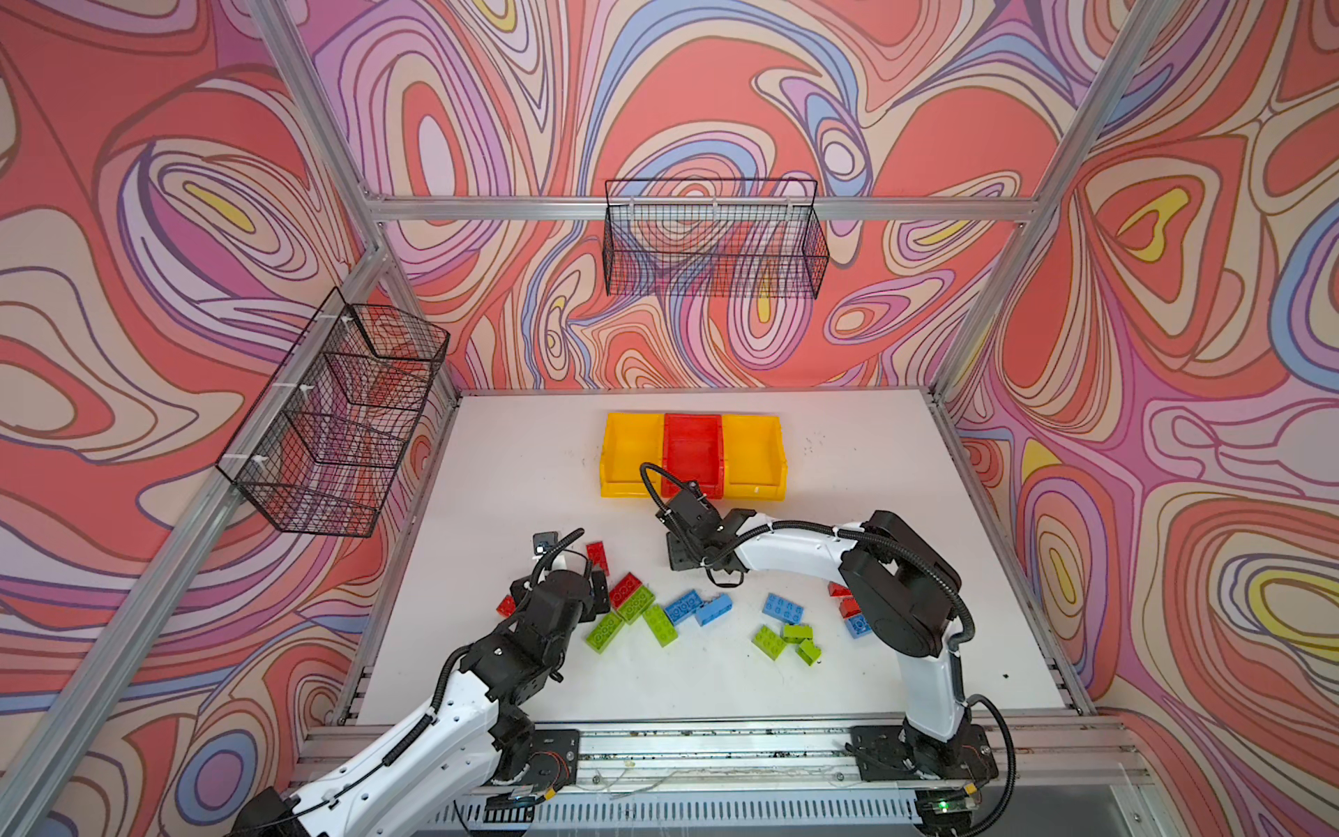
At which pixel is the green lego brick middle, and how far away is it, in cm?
(663, 630), 85.9 cm
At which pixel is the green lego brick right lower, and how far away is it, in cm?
(810, 653), 82.5 cm
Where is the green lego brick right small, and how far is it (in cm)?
(801, 633), 85.1 cm
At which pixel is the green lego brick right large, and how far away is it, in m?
(773, 644), 0.840 m
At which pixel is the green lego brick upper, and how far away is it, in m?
(637, 602), 0.883 m
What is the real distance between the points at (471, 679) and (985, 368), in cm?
114.3
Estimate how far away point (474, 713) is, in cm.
53.1
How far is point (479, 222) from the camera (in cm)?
96.8
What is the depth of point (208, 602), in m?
0.625
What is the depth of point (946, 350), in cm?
122.0
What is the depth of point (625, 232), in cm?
100.0
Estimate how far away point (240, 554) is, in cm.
66.8
